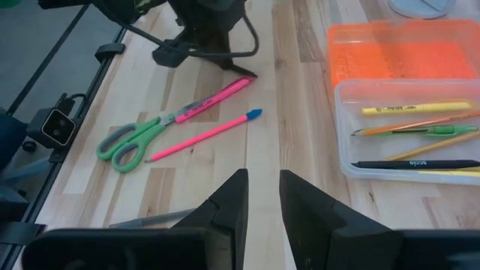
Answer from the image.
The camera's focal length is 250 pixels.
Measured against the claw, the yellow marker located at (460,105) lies right.
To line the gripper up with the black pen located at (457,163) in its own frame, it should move 235 millimeters right and 70 millimeters down.
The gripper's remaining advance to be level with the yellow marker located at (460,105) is 211 millimeters.
